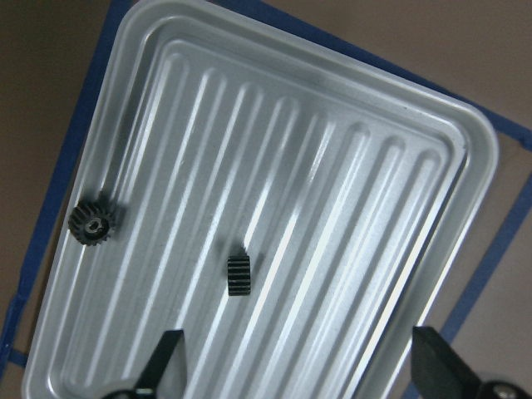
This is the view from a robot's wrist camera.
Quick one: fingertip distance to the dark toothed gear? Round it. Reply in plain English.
I'd put it at 12 centimeters.

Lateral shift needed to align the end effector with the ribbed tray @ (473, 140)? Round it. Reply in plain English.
Close to 10 centimeters to the right.

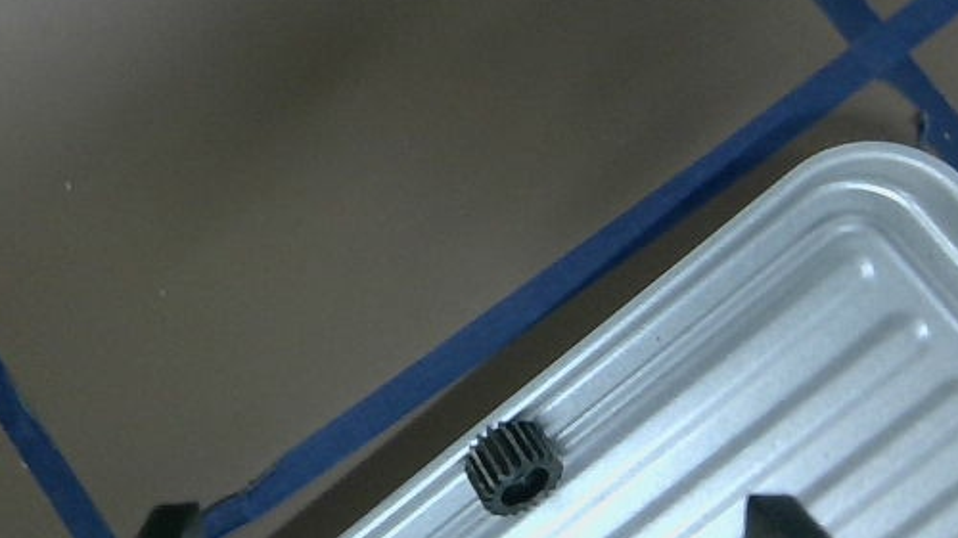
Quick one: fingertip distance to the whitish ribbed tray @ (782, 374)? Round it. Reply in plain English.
I'd put it at 10 centimeters.

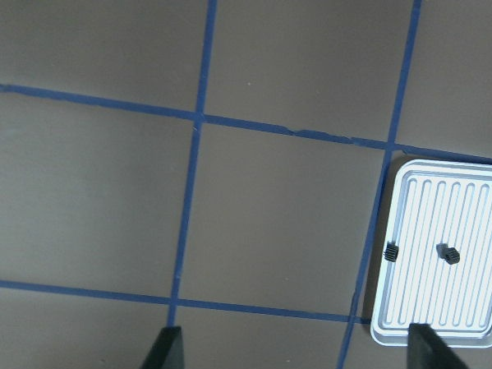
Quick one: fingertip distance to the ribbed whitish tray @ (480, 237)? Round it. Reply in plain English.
I'd put it at 45 centimeters.

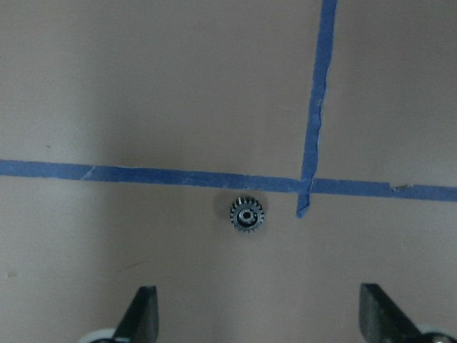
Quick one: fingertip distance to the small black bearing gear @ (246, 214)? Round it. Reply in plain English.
I'd put it at 6 centimeters.

